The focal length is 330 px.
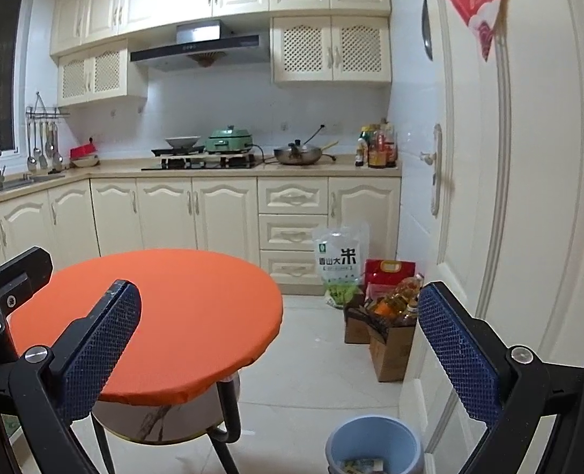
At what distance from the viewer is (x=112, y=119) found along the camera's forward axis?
2619mm

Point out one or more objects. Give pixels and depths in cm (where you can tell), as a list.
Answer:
- orange cover (174, 317)
- light blue bin (373, 460): 90.1 cm
- rice bag (338, 261): 197.4 cm

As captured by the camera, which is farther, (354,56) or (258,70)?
(258,70)

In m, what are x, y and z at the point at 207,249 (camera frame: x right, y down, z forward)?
(-0.568, 0.090, 2.196)

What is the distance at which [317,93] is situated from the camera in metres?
2.33

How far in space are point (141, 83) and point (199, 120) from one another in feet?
2.08

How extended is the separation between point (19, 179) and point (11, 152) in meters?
0.28

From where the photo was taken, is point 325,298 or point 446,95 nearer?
point 446,95

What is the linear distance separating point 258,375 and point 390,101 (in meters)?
1.85

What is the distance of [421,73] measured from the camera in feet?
4.28

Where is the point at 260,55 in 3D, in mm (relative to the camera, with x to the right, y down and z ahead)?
(-214, -1265, 2080)

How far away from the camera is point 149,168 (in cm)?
217.3

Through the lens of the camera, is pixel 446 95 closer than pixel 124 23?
Yes

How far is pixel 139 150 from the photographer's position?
104.75 inches

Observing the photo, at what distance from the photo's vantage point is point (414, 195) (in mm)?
1602

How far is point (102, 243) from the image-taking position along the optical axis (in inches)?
90.99

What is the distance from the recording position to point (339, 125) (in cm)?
238.3

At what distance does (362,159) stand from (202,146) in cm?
114.6
